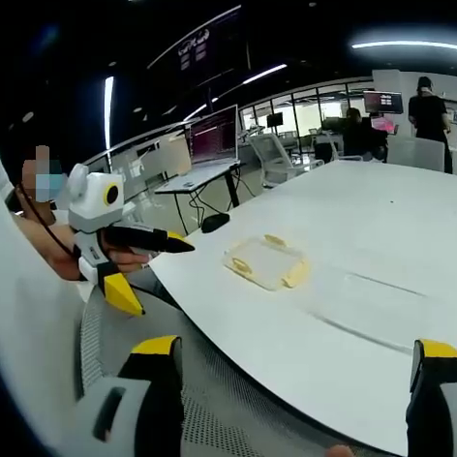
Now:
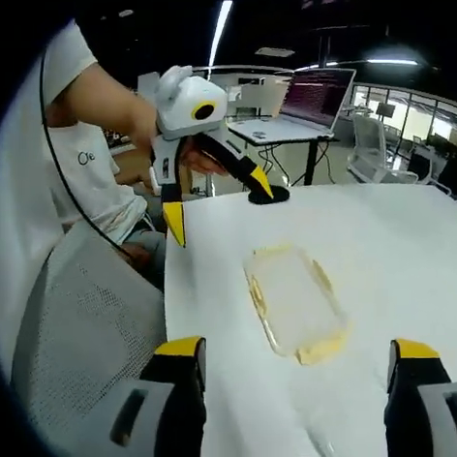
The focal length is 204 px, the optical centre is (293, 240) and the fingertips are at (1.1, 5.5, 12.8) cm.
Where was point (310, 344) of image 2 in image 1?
[287, 275]
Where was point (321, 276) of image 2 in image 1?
[274, 240]
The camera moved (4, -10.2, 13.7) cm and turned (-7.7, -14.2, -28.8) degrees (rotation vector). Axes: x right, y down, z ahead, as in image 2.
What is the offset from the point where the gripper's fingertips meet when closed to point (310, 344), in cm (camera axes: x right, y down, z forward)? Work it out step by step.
In image 1: (287, 275)
Lens distortion: too large to triangulate
Depth ≈ 23.1 cm
Right of the camera ≈ 2.1 cm
Down from the camera ≈ 13.0 cm
From the fingertips = (right, down, depth) - fingertips = (2.1, 13.0, 23.1) - (1.1, 5.5, 12.8) = (1.0, 7.5, 10.3) cm
If I closed now, would that point be between the fingertips? no
